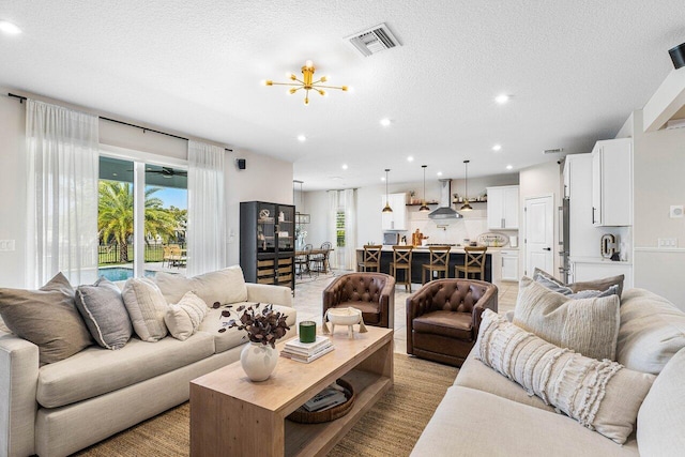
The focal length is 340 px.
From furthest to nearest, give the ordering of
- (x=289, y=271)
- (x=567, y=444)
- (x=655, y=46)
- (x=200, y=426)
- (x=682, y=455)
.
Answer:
(x=289, y=271) → (x=655, y=46) → (x=200, y=426) → (x=567, y=444) → (x=682, y=455)

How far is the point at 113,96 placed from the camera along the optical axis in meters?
3.46

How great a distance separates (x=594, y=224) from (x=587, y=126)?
1357 millimetres

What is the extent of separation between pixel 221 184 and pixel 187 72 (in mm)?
2425

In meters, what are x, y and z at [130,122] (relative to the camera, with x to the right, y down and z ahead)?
(-2.64, -1.32, 4.21)

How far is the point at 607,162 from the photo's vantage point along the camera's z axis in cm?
423

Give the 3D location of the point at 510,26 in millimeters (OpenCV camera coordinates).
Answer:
(1139, -1376, 2305)

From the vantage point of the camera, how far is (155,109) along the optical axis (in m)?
3.86

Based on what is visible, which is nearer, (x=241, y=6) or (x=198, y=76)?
(x=241, y=6)

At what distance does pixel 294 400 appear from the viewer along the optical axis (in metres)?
1.59

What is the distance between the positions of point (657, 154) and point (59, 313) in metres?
5.81

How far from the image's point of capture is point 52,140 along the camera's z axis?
3.48m

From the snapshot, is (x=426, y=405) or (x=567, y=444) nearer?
(x=567, y=444)

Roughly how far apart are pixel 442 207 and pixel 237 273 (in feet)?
20.2

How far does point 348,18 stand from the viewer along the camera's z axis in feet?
7.31

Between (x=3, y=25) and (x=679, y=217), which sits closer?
(x=3, y=25)

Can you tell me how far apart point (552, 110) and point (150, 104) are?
451 cm

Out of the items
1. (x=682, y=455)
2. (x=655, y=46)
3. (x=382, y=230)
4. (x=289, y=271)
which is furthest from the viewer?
(x=382, y=230)

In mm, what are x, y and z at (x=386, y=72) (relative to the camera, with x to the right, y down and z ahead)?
(388, -1365, 2959)

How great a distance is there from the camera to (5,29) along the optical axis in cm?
231

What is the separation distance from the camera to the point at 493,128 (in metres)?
4.60

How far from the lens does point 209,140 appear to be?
5199mm

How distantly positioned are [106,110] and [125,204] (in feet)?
3.82
